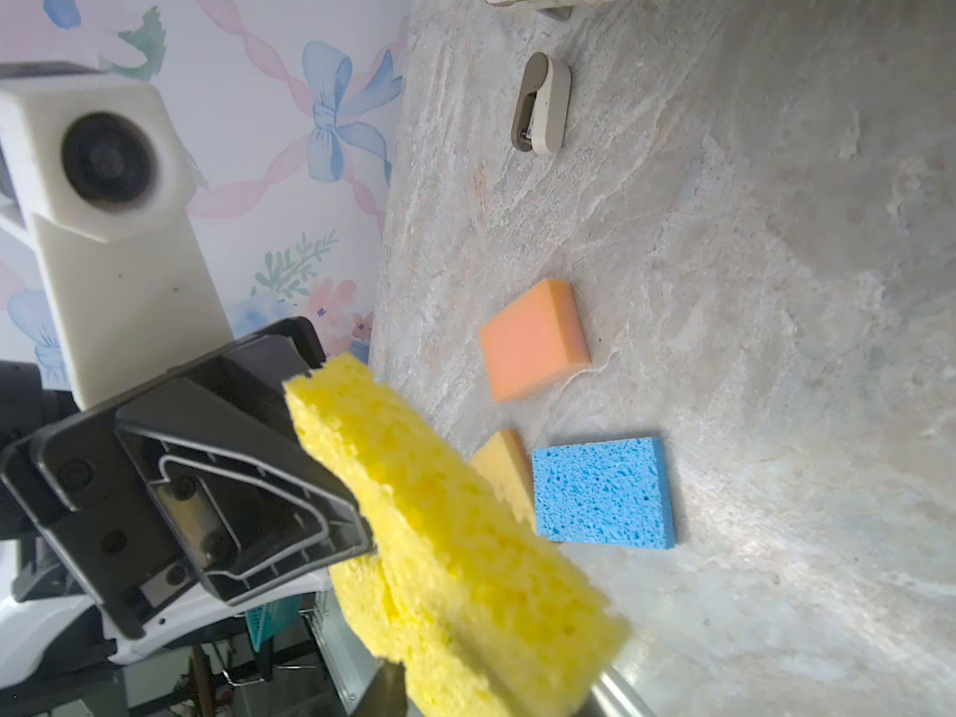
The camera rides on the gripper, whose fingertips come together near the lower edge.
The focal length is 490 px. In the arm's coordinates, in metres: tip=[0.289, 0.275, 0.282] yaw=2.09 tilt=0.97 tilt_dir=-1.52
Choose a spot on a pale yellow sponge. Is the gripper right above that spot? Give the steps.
Pale yellow sponge: pixel (496, 585)
Where the gripper would land: (872, 481)
Gap right in the image: about 0.008 m (measured parallel to the ground, though from here the point appears left of the landing spot)
Gap up in the image: about 0.023 m (measured parallel to the ground, though from here the point appears below the landing spot)
Image right, in the arm's axes = (cos(yaw), sin(yaw)) = (cos(2.09), sin(2.09)) = (-0.496, 0.868)
Image up, in the arm's axes = (-sin(yaw), cos(yaw)) = (-0.868, -0.496)
Move = gap right * image right + gap up * image up = 0.008 * (-0.496, 0.868) + 0.023 * (-0.868, -0.496) = (-0.024, -0.004) m
Goal = tip + move = (0.289, 0.275) + (-0.024, -0.004) = (0.265, 0.271) m
Distance to move = sqrt((-0.024)^2 + (-0.004)^2) = 0.024 m
Lined up (within 0.02 m)? 0.024 >= 0.02, so no
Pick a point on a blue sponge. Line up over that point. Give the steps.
Blue sponge: pixel (603, 500)
Where the gripper would land: (872, 481)
Gap right in the image: about -0.165 m
Gap up in the image: about -0.041 m
Image right, in the arm's axes = (cos(yaw), sin(yaw)) = (cos(2.09), sin(2.09)) = (-0.496, 0.868)
Image up, in the arm's axes = (-sin(yaw), cos(yaw)) = (-0.868, -0.496)
Move = gap right * image right + gap up * image up = -0.165 * (-0.496, 0.868) + (-0.041) * (-0.868, -0.496) = (0.117, -0.123) m
Goal = tip + move = (0.289, 0.275) + (0.117, -0.123) = (0.406, 0.152) m
Distance to move = sqrt(0.117^2 + (-0.123)^2) = 0.170 m
Lined up before moving (within 0.02 m)? 0.170 >= 0.02, so no
